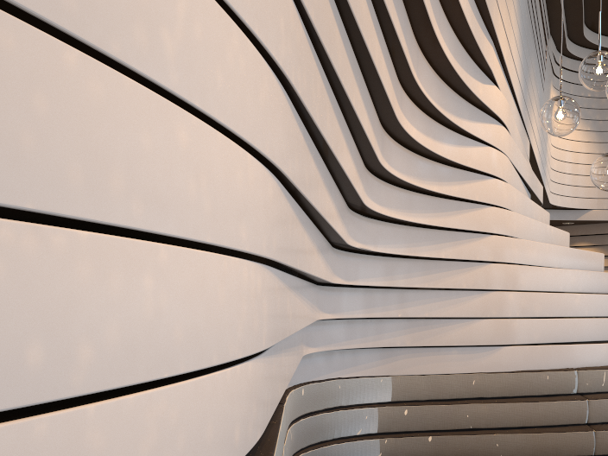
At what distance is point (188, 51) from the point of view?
41.0 inches

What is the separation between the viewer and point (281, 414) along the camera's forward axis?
298cm

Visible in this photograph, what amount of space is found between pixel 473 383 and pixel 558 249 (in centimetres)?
148

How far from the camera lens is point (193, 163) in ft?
3.45

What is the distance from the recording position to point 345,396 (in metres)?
4.35

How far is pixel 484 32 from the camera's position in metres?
4.25

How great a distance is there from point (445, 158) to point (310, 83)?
262 cm

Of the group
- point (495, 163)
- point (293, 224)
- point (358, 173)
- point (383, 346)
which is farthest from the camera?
point (495, 163)

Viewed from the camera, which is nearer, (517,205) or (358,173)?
(358,173)

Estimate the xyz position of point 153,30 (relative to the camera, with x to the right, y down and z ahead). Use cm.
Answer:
(-18, -23, 94)

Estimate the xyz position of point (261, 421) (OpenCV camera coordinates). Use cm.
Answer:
(-9, 39, 151)

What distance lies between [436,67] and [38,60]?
335cm

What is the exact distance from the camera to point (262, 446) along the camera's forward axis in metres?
2.31

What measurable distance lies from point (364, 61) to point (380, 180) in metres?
1.28

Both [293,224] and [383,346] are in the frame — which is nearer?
[293,224]

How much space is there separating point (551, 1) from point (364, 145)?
797 centimetres

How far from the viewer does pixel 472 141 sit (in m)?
4.61

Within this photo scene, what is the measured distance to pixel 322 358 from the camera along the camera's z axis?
4259 mm

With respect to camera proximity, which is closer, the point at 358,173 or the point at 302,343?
the point at 358,173

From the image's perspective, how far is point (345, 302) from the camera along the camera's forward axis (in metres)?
4.12

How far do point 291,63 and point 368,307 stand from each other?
113 inches

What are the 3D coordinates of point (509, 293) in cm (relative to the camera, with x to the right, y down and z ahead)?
(136, 43, 496)

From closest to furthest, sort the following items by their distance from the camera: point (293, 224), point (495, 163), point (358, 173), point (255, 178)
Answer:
point (255, 178) < point (293, 224) < point (358, 173) < point (495, 163)
